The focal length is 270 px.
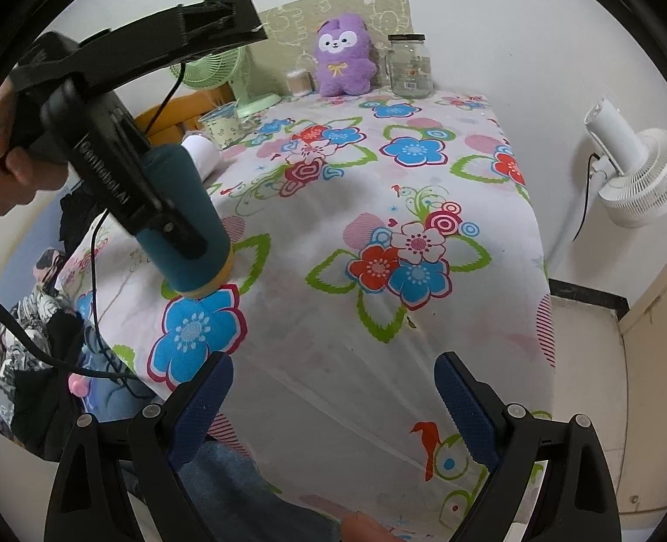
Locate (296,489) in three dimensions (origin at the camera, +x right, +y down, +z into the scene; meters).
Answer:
(-0.019, 0.109, 0.100)

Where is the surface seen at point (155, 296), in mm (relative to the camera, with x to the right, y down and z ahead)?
(-166, 22, 209)

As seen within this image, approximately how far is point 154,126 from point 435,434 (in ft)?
4.168

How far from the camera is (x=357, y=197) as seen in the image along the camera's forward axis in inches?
9.33

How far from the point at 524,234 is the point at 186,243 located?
0.803 ft

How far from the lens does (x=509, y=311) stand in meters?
0.139

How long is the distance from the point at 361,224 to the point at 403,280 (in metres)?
0.065

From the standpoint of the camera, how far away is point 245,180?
311 millimetres

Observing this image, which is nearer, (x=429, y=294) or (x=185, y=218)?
(x=185, y=218)

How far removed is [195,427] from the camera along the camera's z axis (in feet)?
0.228

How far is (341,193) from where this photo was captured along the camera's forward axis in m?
0.246

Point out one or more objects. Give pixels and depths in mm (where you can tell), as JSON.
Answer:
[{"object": "white fan", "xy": [635, 176]}, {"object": "flowered tablecloth", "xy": [378, 228], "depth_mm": 204}, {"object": "printed cup", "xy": [222, 124], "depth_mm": 387}]

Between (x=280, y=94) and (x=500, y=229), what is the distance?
29.22 inches

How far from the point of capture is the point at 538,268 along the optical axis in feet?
0.502

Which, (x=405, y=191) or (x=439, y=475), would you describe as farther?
(x=405, y=191)

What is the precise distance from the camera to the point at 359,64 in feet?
1.499

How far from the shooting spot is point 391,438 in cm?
11.0
